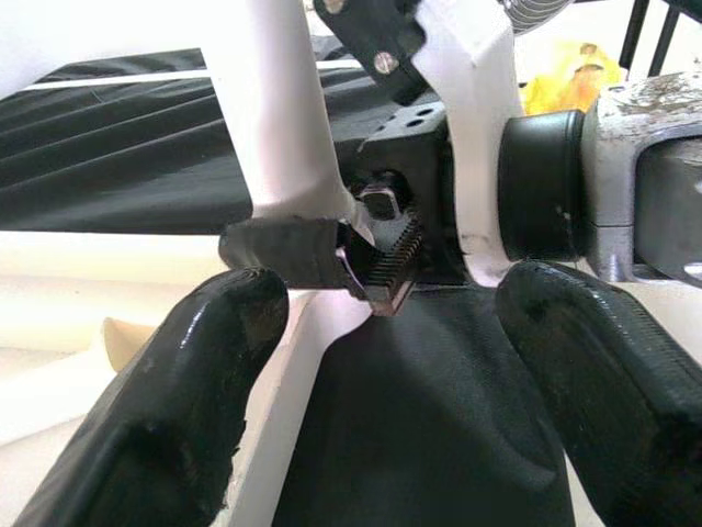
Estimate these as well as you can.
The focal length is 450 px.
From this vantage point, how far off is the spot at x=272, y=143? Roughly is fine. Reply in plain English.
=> I'd estimate 15 cm.
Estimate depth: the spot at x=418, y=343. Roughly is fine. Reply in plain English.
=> Approximately 28 cm.
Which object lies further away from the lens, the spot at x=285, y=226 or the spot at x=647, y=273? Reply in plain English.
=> The spot at x=285, y=226 sits farther back.
